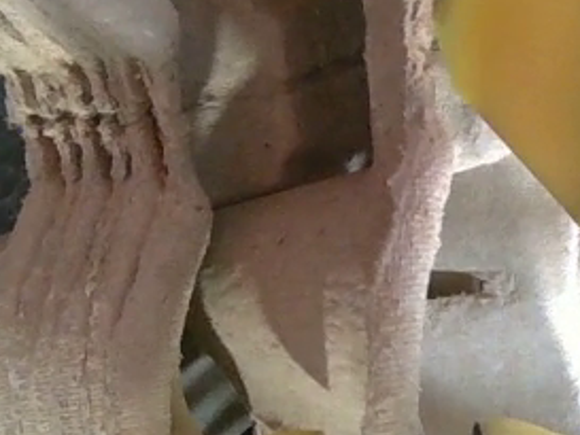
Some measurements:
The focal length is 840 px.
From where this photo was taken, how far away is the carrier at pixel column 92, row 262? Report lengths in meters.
0.11

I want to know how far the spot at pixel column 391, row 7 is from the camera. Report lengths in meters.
0.08

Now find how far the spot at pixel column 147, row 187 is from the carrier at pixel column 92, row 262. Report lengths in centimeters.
1

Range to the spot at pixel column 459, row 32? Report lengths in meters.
0.09

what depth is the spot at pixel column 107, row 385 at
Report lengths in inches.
4

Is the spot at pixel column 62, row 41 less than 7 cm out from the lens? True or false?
false

